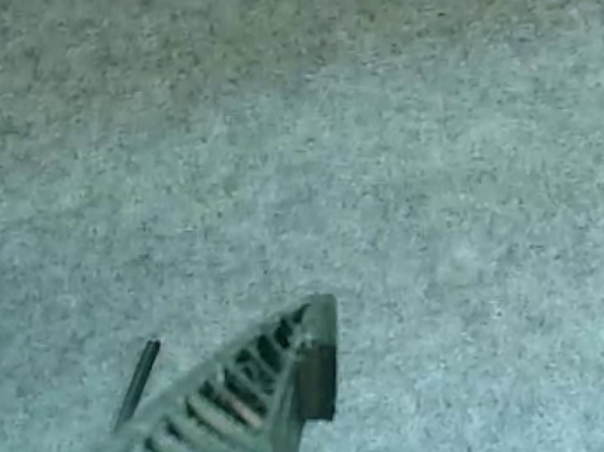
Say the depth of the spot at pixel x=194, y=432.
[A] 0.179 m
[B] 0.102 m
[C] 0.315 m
B
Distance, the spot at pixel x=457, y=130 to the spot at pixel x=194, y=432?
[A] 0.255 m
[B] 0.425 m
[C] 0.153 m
A
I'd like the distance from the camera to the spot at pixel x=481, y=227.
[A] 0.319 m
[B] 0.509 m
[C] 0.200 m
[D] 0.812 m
A
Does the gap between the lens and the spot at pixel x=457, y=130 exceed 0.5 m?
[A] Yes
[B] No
B
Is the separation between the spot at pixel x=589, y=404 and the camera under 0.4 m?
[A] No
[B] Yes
B
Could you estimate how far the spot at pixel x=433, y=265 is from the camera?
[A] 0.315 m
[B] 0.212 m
A
